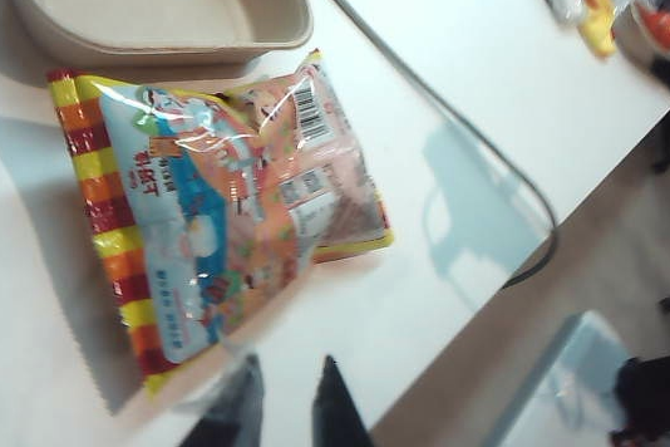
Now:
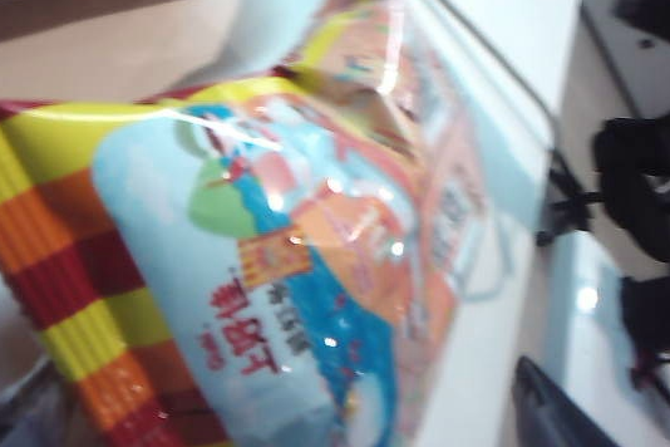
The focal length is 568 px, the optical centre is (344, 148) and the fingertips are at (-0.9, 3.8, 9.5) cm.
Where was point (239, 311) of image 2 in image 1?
[145, 165]
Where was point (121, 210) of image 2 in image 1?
[107, 115]
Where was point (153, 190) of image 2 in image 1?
[120, 110]
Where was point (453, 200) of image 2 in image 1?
[313, 178]
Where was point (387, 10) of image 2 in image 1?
[296, 76]
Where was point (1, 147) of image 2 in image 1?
[72, 85]
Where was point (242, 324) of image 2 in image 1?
[146, 171]
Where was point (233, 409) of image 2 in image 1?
[138, 208]
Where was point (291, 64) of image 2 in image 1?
[226, 92]
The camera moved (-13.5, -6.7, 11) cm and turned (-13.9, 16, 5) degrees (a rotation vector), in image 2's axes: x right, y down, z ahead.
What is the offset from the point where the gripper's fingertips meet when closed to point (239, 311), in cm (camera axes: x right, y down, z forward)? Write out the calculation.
In image 1: (145, 165)
Lens distortion: small
Corrected for the turn = (145, 165) rotated by (13.9, -16, -5) degrees = (-69, 45)
Disparity in x = -69 - 239 = -308 px
Pixels from centre = -69 - 344 = -413 px
Depth = (focal length * move right - pixels from centre * move ahead) / disparity = (568 * (-13.5) - (-413) * 11) / (-308) = (-7668 - (-4543)) / (-308) = -3125 / (-308) = 10.1 cm
Right of the camera = (x - centre x) * depth / focal length = (239 - 344) * 10.1 / 568 = -1.9 cm
Down from the camera = (y - centre y) * depth / focal length = (311 - 148) * 10.1 / 568 = 2.9 cm
From the fingertips = (right, down, depth) - fingertips = (-1.9, 2.9, 10.1) - (-0.9, 3.8, 9.5) = (-1.0, -0.9, 0.6) cm
If I closed now, would that point be between the fingertips? maybe
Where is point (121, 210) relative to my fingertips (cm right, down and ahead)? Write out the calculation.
In image 1: (107, 115)
Lens distortion: small
Corrected for the turn = (107, 115) rotated by (13.9, -16, -5) degrees = (-138, -15)
Disparity in x = -138 - 121 = -259 px
Pixels from centre = -138 - 344 = -482 px
Depth = (focal length * move right - pixels from centre * move ahead) / disparity = (568 * (-13.5) - (-482) * 11) / (-259) = (-7668 - (-5302)) / (-259) = -2366 / (-259) = 9.1 cm
Right of the camera = (x - centre x) * depth / focal length = (121 - 344) * 9.1 / 568 = -3.6 cm
Down from the camera = (y - centre y) * depth / focal length = (210 - 148) * 9.1 / 568 = 1.0 cm
From the fingertips = (right, down, depth) - fingertips = (-3.6, 1.0, 9.1) - (-0.9, 3.8, 9.5) = (-2.7, -2.8, -0.4) cm
If I closed now, would that point be between the fingertips? no
